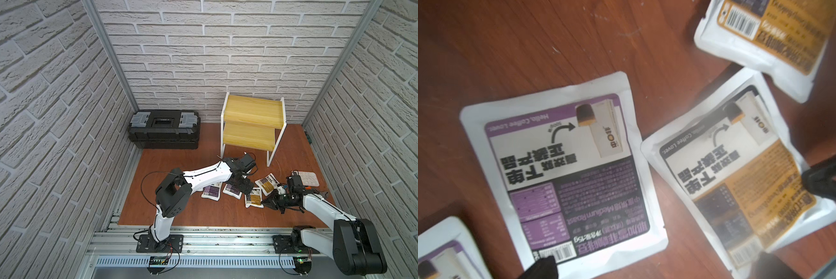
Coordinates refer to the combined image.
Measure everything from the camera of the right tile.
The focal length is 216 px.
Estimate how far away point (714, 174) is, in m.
0.17
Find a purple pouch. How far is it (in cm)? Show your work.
Pixel: (569, 175)
Edges: (496, 202), (647, 164)
Span in the image = √((647 - 496)² + (202 - 164)²) = 156 px
Real span ≈ 10.0 cm
Distance = focal length × real span / span in the image = 216 × 10.0 / 156 = 13.8 cm
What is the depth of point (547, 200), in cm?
14.5
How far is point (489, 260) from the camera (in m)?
0.15
